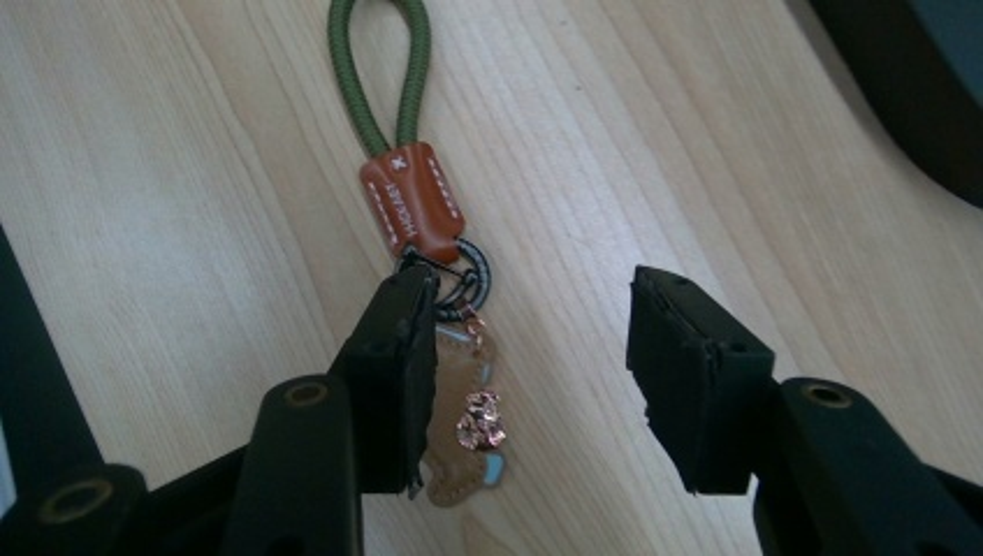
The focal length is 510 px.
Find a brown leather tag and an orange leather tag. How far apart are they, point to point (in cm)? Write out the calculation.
Brown leather tag: at (460, 466), depth ≈ 16.2 cm
Orange leather tag: at (411, 200), depth ≈ 15.9 cm
Offset in the image plane ≈ 8.7 cm
Depth offset = 16.2 - 15.9 = 0.3 cm
Straight-line distance = √(offset in the image plane² + depth offset²) = √(8.7² + 0.3²) = 8.7 cm
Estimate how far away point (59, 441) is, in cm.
16.8
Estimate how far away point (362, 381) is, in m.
0.072
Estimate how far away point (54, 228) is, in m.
0.172
